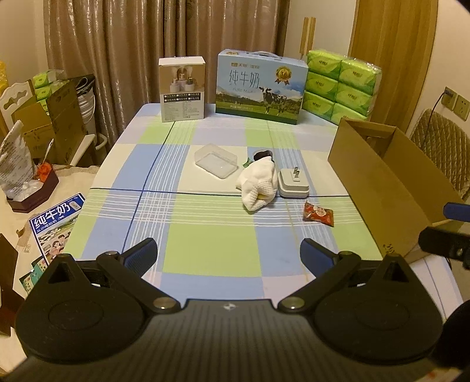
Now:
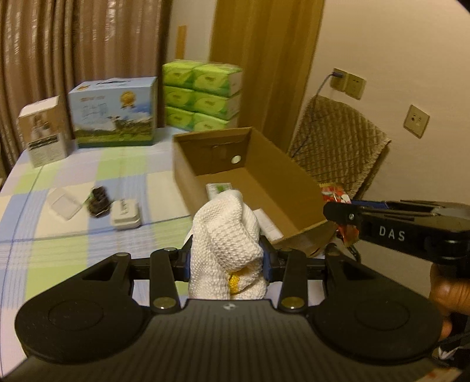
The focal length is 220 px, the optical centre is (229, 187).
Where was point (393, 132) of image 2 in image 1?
out of view
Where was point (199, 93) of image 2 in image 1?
[342, 85]
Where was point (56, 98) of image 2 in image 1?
[200, 57]
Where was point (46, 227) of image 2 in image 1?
[193, 183]
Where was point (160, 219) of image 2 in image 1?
[323, 194]
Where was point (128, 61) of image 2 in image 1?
[245, 43]
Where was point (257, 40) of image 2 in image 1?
[387, 47]
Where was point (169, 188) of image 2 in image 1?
[324, 167]
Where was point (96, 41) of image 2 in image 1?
[212, 18]
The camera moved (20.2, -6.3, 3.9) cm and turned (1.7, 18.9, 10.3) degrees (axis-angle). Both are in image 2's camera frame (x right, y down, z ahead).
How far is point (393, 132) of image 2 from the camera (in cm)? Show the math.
Same point in image 1: out of view, so can't triangulate
Depth by eye ~ 61.6 cm
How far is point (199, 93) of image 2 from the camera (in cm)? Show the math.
Same point in image 1: (342, 85)
Lens distortion: too large to triangulate
Depth by eye ~ 67.4 cm
